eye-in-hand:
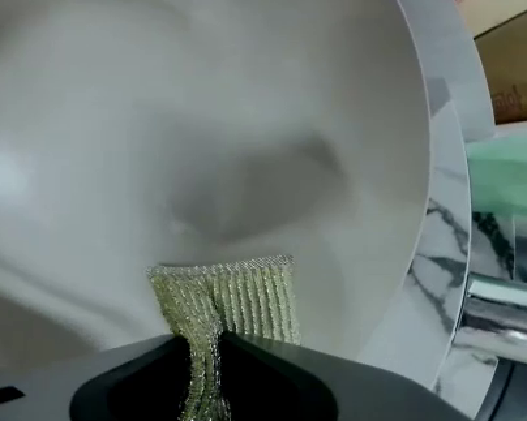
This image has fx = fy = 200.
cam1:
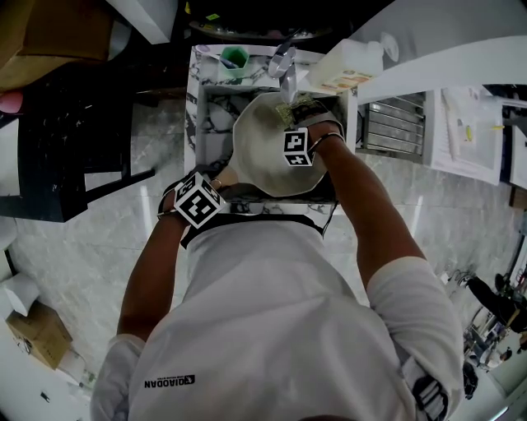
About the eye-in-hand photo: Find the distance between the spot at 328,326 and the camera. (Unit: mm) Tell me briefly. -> Close to 93 millimetres.
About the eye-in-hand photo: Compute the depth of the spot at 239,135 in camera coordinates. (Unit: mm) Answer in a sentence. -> I'd estimate 104 millimetres.
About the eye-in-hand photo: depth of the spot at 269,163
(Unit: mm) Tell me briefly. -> Somewhere near 108 millimetres.
